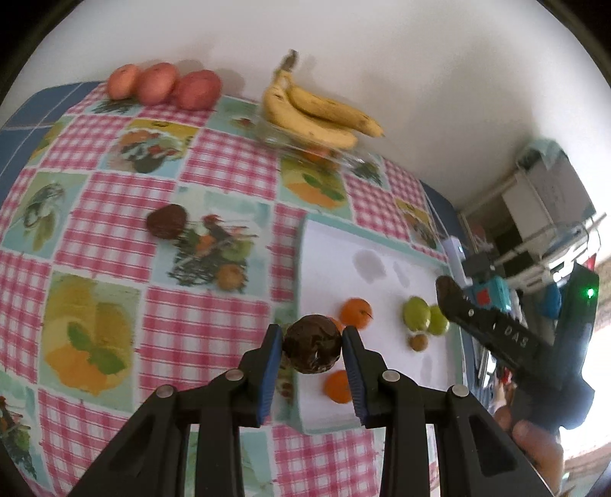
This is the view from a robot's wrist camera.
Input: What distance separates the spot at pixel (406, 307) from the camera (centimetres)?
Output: I'd estimate 30.4cm.
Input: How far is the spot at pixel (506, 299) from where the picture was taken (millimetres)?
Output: Around 400mm.
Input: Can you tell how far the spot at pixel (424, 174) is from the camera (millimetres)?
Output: The spot at pixel (424, 174) sits about 541mm away.
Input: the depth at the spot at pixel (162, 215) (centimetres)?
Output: The depth is 18.7cm.
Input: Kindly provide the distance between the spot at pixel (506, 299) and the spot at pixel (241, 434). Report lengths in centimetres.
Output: Straight line: 57.6cm.
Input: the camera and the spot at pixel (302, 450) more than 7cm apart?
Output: Yes
